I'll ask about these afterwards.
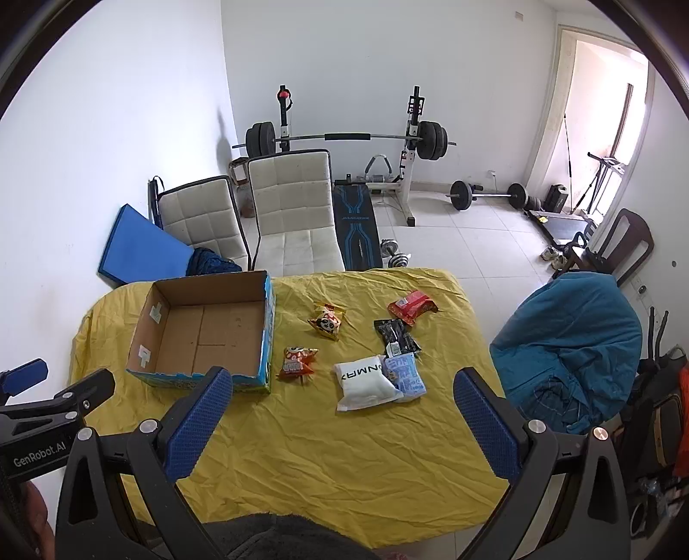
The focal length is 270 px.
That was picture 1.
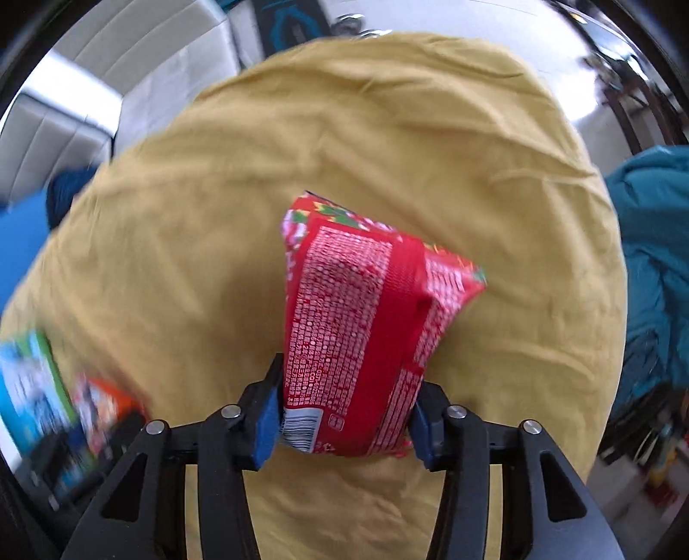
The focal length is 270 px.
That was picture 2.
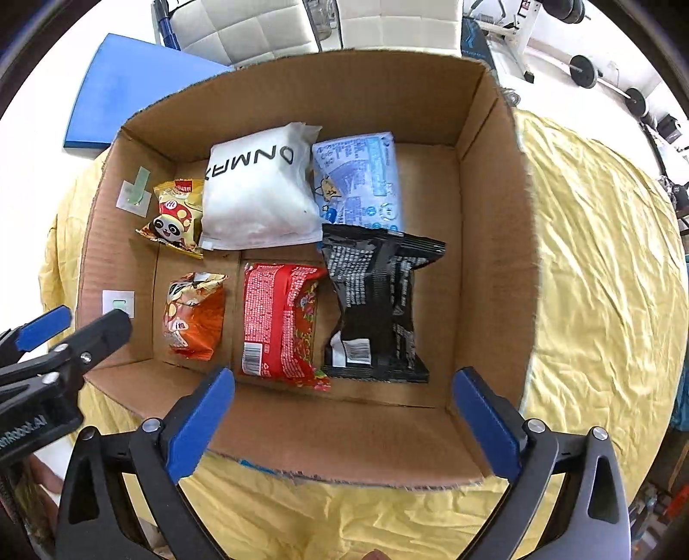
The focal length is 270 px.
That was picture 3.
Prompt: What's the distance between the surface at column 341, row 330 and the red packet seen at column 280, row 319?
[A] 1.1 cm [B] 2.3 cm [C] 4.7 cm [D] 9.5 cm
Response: C

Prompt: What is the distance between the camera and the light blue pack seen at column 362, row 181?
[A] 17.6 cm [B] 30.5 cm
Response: A

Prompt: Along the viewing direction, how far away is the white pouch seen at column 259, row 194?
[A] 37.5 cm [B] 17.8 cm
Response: B

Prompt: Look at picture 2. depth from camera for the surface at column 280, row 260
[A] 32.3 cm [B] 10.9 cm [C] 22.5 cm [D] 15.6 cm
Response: B

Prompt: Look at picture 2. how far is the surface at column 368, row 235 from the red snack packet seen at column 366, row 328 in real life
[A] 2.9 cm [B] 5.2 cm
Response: A

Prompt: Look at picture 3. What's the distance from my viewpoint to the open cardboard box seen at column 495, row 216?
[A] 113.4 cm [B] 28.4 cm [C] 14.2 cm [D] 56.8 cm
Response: C

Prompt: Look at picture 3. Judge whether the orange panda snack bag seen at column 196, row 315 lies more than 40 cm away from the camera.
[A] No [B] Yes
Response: A

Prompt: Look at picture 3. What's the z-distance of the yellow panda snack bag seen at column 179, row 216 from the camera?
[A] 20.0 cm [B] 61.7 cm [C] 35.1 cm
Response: A

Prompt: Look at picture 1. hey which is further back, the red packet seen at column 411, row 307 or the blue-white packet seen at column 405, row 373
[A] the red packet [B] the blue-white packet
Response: A

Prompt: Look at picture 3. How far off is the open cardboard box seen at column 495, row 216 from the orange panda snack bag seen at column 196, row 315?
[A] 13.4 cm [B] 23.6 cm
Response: B

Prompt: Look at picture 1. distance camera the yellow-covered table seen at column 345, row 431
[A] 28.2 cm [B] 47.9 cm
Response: B

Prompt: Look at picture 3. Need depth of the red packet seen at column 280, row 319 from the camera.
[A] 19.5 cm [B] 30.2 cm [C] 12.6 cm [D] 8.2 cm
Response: A

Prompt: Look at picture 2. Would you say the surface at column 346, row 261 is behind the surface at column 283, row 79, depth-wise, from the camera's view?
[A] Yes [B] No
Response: B

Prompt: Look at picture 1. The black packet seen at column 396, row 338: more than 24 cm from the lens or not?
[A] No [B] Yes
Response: B

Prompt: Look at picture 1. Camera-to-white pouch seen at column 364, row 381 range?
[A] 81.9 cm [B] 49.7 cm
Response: B

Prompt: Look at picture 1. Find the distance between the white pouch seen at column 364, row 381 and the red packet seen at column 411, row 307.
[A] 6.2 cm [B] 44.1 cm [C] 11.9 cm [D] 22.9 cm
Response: D

